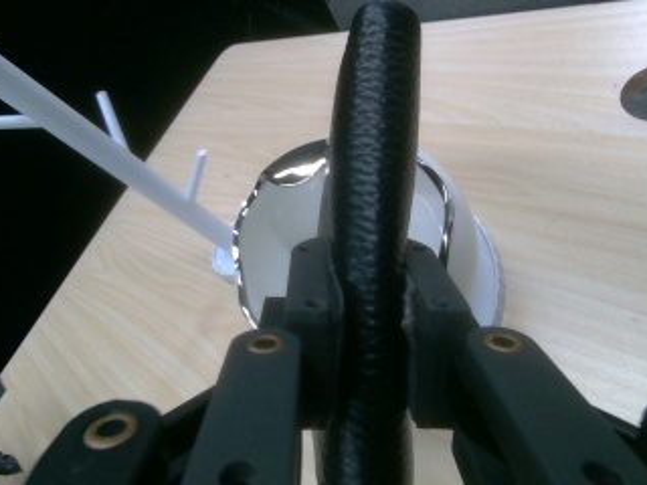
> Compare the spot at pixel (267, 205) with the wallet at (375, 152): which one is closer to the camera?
wallet at (375, 152)
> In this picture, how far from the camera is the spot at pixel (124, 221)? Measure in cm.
54.7
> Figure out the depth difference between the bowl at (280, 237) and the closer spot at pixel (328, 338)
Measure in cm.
20.5
